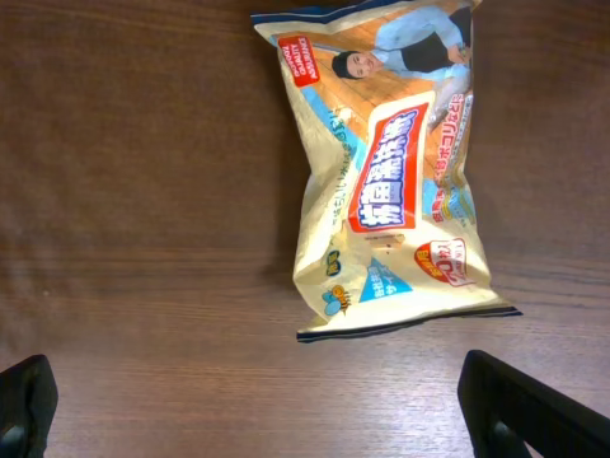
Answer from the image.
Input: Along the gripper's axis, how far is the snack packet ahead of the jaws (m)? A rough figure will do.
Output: 0.15 metres
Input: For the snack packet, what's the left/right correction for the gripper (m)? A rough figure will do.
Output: 0.08 metres right
